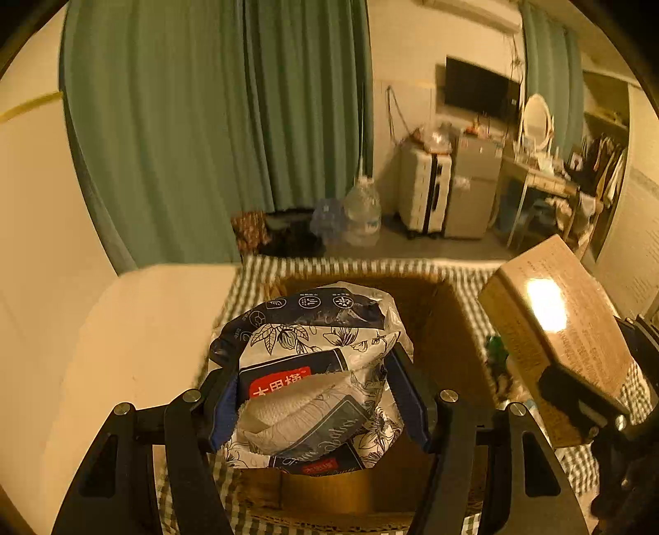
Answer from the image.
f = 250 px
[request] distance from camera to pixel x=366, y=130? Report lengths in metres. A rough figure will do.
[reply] 1.6
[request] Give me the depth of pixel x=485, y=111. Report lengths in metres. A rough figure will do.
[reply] 1.3
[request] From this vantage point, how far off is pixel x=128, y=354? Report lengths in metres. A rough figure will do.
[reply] 0.4
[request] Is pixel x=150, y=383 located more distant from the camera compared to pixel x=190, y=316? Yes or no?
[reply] No.
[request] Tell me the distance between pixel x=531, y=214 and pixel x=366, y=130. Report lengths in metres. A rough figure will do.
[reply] 1.4
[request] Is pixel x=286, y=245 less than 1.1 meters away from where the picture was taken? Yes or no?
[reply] No.
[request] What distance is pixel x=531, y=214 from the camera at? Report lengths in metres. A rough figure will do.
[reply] 1.3
